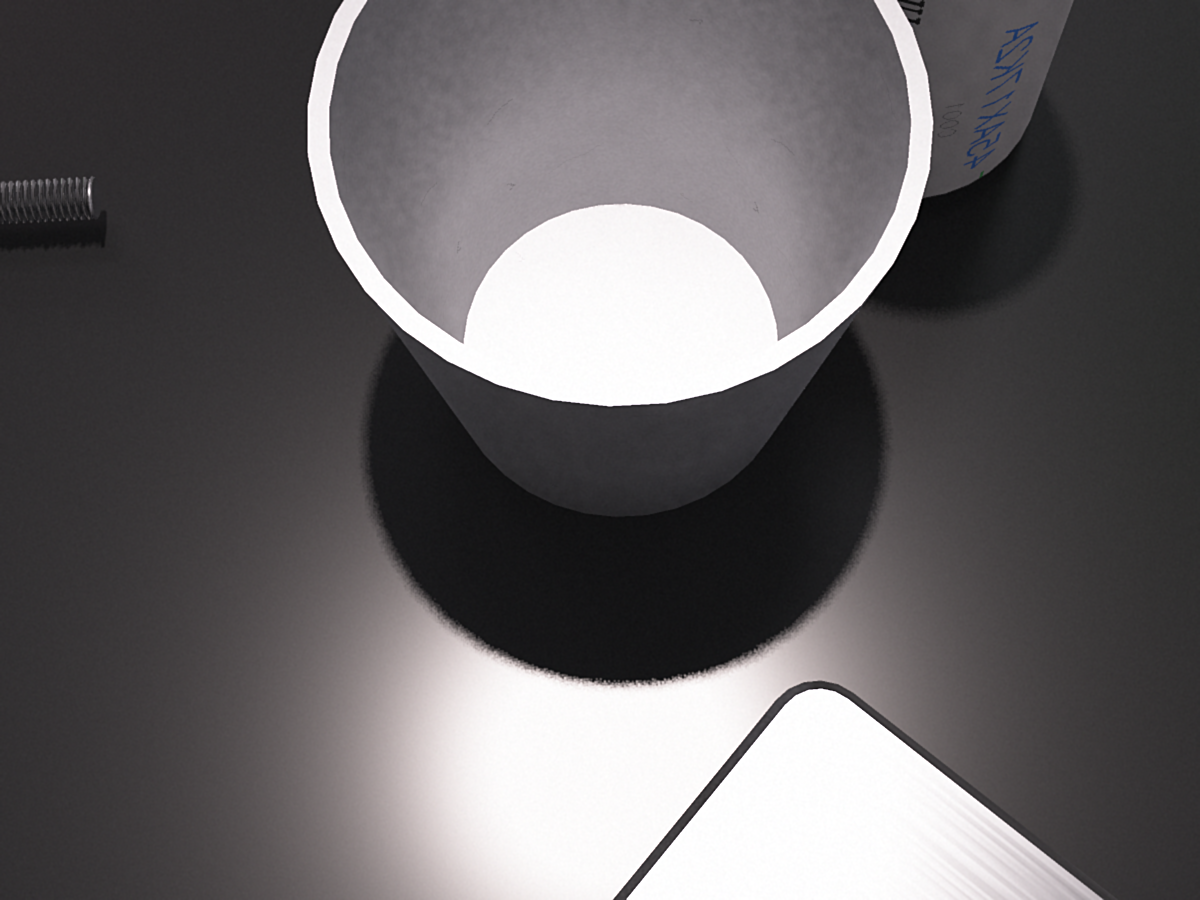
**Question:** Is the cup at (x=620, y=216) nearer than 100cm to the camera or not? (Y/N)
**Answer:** Y.

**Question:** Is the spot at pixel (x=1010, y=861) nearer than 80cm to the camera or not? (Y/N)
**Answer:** Y.

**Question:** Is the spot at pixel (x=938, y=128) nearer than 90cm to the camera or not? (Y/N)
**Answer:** Y.

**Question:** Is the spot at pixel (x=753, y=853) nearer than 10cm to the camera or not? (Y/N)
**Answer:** N.

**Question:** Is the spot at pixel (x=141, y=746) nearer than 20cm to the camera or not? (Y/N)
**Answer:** N.

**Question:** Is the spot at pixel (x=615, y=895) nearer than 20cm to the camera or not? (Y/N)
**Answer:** N.

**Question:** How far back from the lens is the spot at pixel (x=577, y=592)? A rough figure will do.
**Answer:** 37cm.

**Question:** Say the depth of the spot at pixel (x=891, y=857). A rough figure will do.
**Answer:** 34cm.

